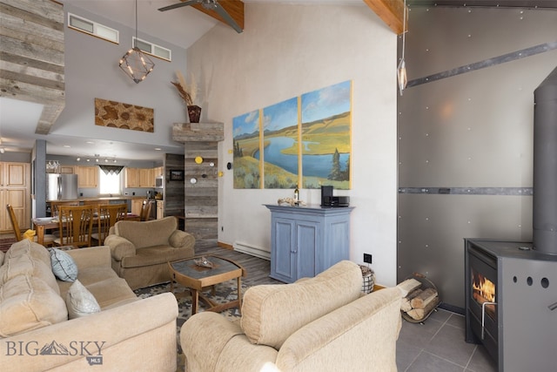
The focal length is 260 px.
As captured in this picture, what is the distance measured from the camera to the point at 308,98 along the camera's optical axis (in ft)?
13.4

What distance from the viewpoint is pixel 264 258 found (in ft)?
15.8

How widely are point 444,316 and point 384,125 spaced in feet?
7.14

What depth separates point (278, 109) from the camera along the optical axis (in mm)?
4598

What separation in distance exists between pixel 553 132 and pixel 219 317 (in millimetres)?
2407

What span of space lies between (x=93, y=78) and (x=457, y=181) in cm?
652

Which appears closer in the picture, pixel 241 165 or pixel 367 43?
pixel 367 43

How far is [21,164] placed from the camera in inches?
307

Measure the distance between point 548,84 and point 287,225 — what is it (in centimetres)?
275

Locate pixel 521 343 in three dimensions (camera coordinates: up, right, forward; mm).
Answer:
(-1011, 1562, 1697)

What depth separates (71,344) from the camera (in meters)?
1.21

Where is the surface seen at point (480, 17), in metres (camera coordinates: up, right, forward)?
(1.63, 1.97, 2.57)

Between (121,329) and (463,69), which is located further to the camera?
(463,69)

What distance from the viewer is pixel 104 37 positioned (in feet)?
18.0

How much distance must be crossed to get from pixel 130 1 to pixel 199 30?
1468mm

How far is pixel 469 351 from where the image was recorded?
2121 mm

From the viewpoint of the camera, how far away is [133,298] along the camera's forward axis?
85.2 inches

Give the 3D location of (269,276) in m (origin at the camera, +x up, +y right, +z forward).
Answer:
(-1.34, -0.14, 3.91)

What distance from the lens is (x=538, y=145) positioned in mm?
1827

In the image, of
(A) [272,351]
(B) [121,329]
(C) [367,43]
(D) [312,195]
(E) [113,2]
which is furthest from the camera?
(E) [113,2]

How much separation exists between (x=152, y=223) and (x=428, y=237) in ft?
12.1

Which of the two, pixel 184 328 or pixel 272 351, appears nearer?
pixel 272 351

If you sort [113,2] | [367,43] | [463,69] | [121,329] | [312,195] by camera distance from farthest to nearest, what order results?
[113,2] → [312,195] → [367,43] → [463,69] → [121,329]
